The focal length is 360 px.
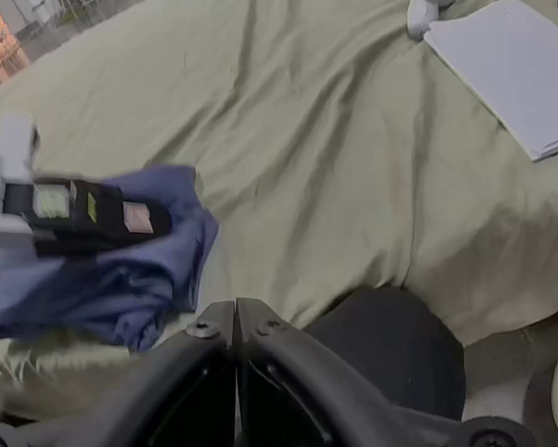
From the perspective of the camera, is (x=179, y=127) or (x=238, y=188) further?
(x=179, y=127)

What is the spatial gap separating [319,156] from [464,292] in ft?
0.518

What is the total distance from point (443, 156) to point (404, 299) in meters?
0.118

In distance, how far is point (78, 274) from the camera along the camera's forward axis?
0.235 meters

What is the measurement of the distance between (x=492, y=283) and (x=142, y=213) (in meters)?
0.258

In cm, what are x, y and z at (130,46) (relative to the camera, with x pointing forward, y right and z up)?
(66.1, -32.3, 37.6)

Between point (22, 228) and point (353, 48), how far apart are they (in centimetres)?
38.1

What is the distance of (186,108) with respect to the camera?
415 millimetres

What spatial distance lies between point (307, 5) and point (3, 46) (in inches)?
302.95

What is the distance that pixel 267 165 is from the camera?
1.021 ft

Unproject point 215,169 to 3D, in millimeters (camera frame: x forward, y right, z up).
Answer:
(333, -60, 51)

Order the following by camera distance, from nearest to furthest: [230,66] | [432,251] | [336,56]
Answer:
[432,251], [336,56], [230,66]

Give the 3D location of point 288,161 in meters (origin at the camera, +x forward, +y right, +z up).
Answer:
(0.307, 0.008, 0.054)

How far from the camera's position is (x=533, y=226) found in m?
0.207

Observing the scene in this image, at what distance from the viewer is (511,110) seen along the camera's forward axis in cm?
25.5

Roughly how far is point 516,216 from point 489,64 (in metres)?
0.172

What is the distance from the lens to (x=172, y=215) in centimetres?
27.3

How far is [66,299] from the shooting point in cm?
24.1

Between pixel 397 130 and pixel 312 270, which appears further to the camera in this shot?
pixel 397 130

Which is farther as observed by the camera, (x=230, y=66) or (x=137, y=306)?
(x=230, y=66)

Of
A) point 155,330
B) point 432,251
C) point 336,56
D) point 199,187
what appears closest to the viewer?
point 432,251

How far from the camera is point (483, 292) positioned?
23.7 centimetres

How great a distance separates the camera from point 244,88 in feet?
1.317
